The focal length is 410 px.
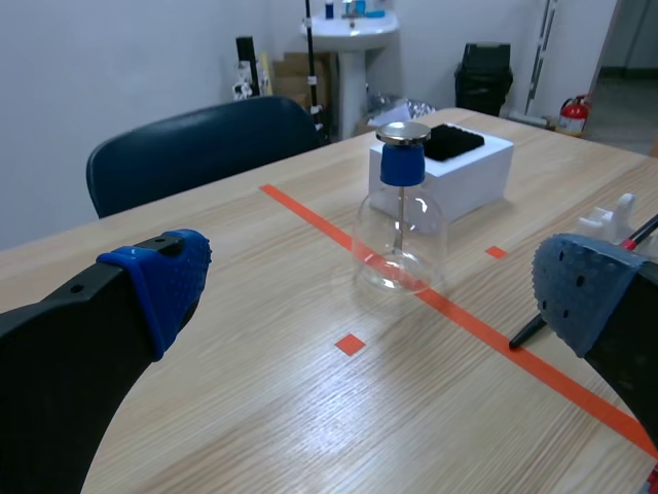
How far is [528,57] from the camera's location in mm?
2548

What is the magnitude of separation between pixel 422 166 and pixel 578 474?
251mm

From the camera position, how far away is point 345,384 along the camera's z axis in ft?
1.045

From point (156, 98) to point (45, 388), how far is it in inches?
62.85

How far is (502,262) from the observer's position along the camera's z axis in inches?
17.37

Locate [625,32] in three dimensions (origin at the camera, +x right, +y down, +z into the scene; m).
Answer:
(2.875, -2.179, 3.933)

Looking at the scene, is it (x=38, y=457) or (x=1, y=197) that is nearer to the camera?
(x=38, y=457)

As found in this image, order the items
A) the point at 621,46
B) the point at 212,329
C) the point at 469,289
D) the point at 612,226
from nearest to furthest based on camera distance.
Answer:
the point at 212,329, the point at 469,289, the point at 612,226, the point at 621,46

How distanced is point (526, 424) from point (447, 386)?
0.195 feet

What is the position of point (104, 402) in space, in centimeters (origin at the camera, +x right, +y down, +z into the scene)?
(-4.3, 2.8, 7.6)

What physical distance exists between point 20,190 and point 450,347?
1.312m

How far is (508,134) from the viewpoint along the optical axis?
30.28 inches

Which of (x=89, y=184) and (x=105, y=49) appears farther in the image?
(x=105, y=49)

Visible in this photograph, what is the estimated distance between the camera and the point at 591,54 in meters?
2.574

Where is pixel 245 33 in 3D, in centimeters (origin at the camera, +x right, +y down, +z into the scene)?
(-45.4, -114.8, 208.6)

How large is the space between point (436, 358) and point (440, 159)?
0.252 meters

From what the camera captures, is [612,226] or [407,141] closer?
[407,141]

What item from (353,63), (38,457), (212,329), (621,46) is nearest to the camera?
(38,457)

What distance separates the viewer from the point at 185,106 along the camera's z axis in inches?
63.16

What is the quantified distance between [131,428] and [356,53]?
248.9cm

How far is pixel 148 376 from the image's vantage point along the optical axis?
1.076 ft

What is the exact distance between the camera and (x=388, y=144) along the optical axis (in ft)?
1.140

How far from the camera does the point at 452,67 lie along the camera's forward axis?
254.8cm
